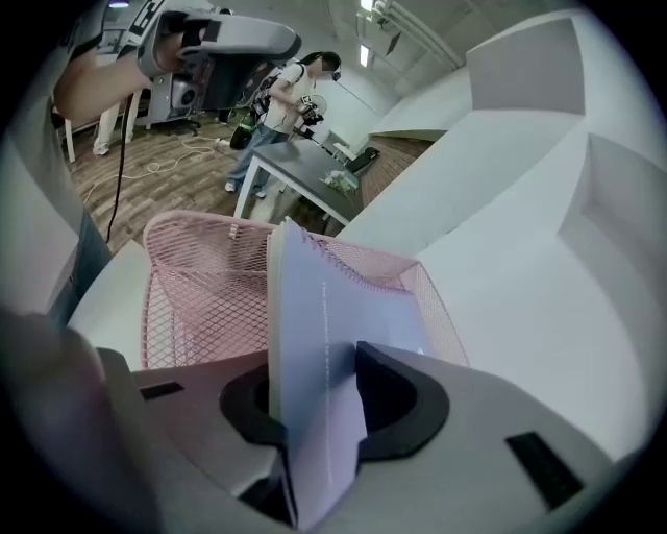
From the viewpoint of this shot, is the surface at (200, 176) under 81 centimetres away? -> No.
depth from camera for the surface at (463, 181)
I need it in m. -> 0.234 metres.
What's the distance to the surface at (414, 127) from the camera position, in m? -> 0.866 metres.
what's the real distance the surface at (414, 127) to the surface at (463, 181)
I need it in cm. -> 111.3 centimetres.
